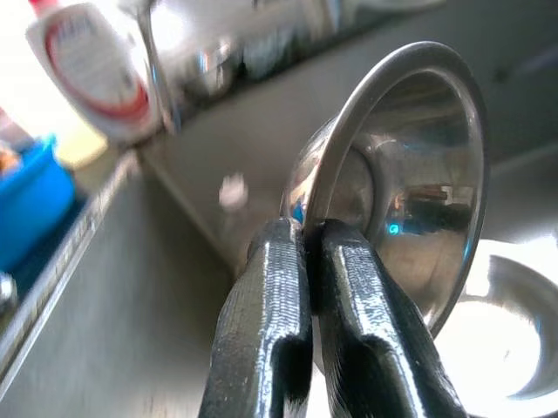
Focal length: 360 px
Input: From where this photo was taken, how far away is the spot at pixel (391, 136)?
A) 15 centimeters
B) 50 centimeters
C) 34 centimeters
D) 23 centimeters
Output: A
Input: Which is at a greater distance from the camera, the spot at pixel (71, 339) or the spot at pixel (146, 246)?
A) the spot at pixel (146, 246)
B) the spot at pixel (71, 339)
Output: A
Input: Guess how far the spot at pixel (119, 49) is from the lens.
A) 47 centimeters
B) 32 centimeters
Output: B
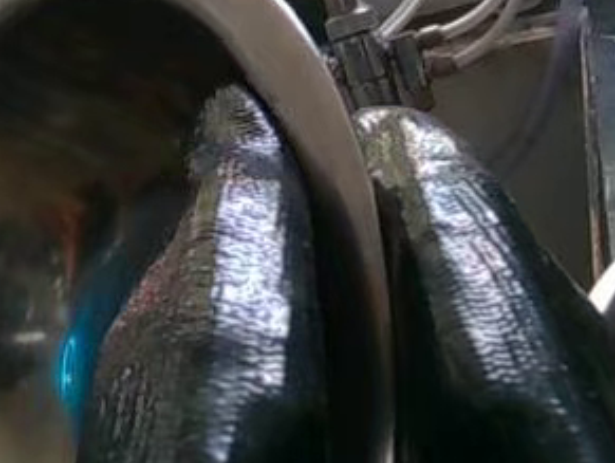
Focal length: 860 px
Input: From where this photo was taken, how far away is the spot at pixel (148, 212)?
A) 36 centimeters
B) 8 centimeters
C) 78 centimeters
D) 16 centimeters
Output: D
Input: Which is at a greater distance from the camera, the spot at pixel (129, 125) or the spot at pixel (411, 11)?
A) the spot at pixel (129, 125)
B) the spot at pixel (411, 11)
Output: B
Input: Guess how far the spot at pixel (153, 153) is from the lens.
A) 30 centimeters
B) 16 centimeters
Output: B
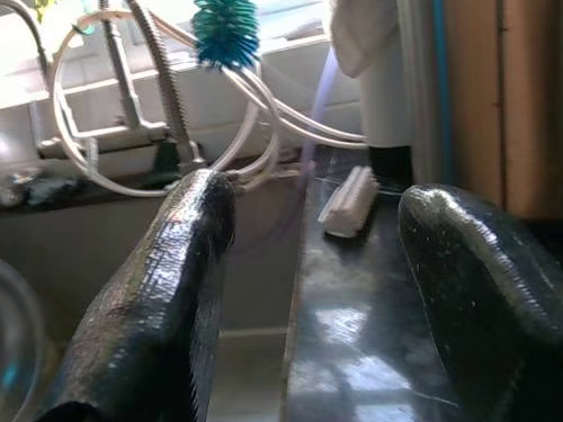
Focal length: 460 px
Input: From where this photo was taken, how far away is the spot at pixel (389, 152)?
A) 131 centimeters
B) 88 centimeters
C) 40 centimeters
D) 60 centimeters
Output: C
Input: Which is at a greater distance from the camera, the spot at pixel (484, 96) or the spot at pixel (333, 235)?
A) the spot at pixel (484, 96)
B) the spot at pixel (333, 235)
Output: B
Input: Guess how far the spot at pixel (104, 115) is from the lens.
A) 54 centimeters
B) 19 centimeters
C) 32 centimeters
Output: A
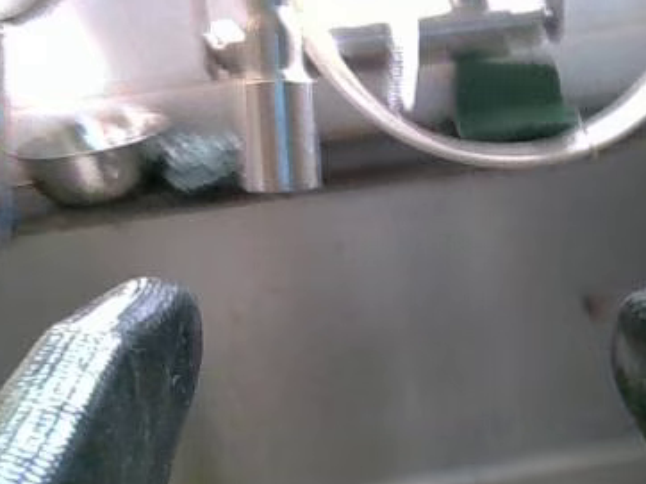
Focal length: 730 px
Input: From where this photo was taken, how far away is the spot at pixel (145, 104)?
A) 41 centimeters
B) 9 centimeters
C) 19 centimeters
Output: A
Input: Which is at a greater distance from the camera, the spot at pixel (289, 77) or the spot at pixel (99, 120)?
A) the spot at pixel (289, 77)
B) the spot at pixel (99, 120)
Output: B
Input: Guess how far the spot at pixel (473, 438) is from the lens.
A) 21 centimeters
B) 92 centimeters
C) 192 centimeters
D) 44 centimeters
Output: D
